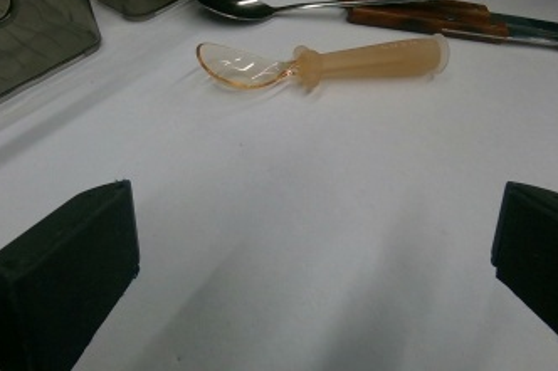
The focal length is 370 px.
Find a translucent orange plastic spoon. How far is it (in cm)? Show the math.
Location: (409, 57)
Endpoints: (204, 68), (448, 58)
Size in pixels = √((448 − 204)² + (68 − 58)²) = 244 px
Actual size ≈ 12.6 cm
Distance = focal length × actual size / size in pixels = 370 × 12.6 / 244 = 19.1 cm
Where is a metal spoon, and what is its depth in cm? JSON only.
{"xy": [224, 0], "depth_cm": 20.4}
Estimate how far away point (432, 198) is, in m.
0.152
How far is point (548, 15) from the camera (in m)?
0.260
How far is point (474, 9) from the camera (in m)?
0.229
